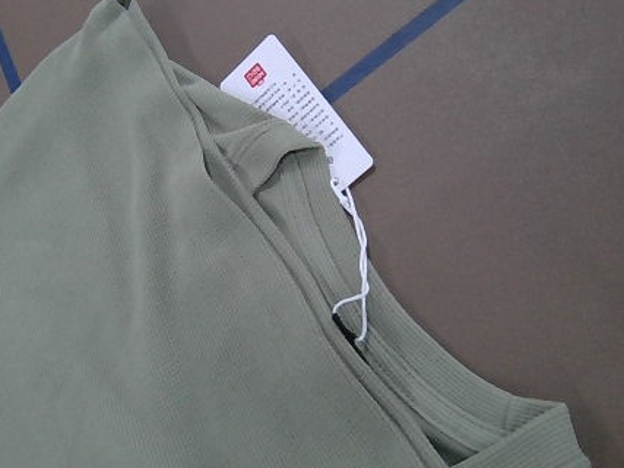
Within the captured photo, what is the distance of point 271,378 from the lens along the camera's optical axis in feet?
0.99

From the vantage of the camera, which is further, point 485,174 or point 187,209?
point 187,209

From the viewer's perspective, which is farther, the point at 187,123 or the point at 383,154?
the point at 187,123

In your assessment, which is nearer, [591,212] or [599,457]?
[599,457]

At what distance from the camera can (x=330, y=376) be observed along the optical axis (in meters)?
0.28

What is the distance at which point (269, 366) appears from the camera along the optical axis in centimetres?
30.4

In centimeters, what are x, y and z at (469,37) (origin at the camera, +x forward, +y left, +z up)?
(32.2, -7.2, 9.0)

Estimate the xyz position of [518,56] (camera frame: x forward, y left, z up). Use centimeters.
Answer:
(30.9, -9.0, 7.8)

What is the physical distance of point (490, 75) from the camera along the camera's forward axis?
311mm

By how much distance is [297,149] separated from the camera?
336 millimetres

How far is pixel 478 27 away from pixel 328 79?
0.244ft

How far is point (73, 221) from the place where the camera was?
0.39 meters

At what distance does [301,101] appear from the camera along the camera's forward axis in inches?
13.75

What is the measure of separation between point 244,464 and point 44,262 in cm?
17.8

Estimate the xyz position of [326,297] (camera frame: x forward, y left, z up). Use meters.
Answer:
(0.306, -0.007, -0.029)

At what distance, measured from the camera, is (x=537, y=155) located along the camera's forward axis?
0.29 metres

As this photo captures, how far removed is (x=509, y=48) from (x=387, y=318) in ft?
0.43

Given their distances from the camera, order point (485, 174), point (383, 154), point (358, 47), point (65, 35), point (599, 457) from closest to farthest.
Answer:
point (599, 457)
point (485, 174)
point (383, 154)
point (358, 47)
point (65, 35)

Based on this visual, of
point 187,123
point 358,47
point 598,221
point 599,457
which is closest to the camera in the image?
point 599,457

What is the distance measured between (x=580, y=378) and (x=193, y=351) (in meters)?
0.17

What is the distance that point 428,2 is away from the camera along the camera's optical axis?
33.8 centimetres

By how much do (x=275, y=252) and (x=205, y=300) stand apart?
1.71 inches

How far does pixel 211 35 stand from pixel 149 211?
0.11 meters
